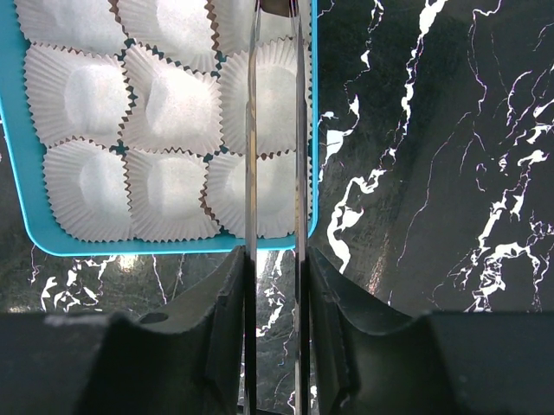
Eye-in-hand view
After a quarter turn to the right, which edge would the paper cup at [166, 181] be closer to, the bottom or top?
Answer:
Top.
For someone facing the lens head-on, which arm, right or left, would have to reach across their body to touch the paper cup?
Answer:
Left.
